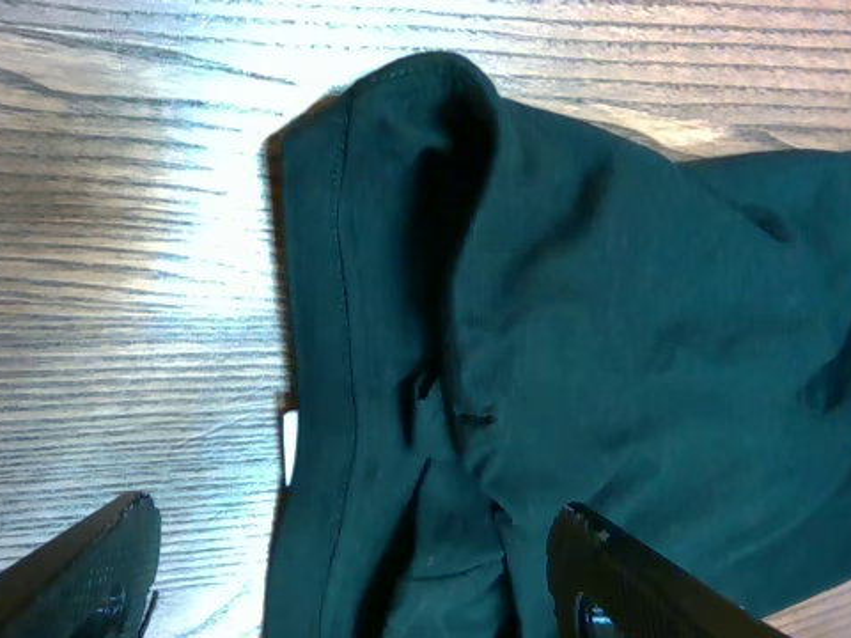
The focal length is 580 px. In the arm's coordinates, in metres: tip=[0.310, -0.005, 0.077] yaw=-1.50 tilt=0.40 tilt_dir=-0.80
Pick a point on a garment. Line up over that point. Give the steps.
Garment: at (610, 325)
Where the gripper would land: (265, 373)
Offset right in the picture ≈ 0.117 m
Offset up in the picture ≈ 0.011 m
Picture right, in the arm's axes = (cos(yaw), sin(yaw)) = (cos(-1.50), sin(-1.50)) = (0.071, -0.997)
Picture up, in the arm's axes = (-sin(yaw), cos(yaw)) = (0.997, 0.071)
Move = offset right * picture right + offset up * picture up = 0.117 * (0.071, -0.997) + 0.011 * (0.997, 0.071) = (0.019, -0.116) m
Target = tip + move = (0.310, -0.005) + (0.019, -0.116) = (0.329, -0.121) m
Distance to move = sqrt(0.019^2 + (-0.116)^2) = 0.118 m
Lined up before moving (within 0.02 m)? 0.118 >= 0.02, so no
